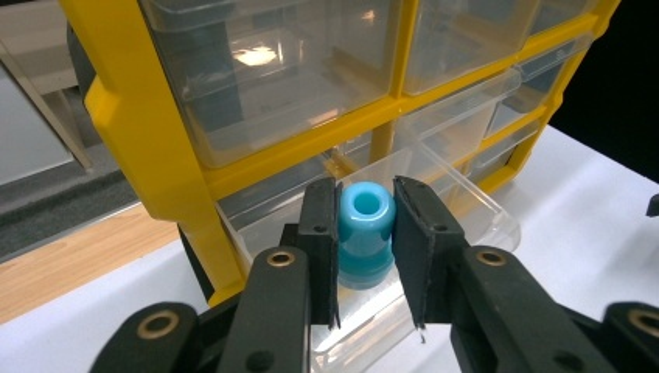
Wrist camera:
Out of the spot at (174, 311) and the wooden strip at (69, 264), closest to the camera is the spot at (174, 311).
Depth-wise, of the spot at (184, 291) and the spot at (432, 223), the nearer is the spot at (432, 223).
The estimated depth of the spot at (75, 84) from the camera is 112.4 cm.
